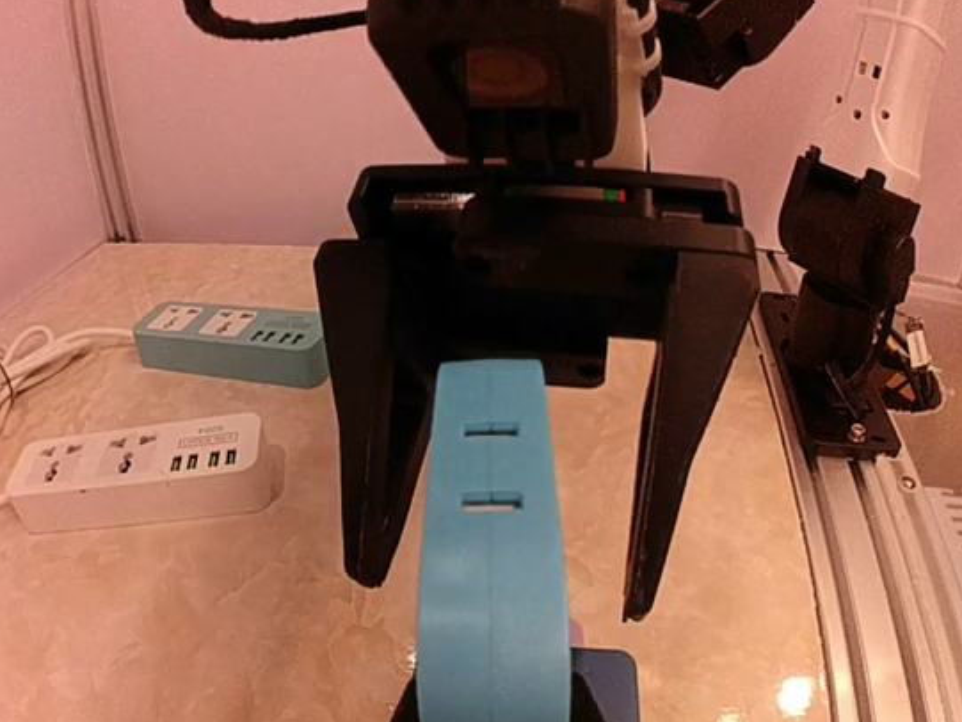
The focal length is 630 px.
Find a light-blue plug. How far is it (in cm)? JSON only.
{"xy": [484, 550], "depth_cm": 6.8}
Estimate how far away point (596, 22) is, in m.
0.073
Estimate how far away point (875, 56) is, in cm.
28.1
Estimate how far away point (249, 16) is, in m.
0.546
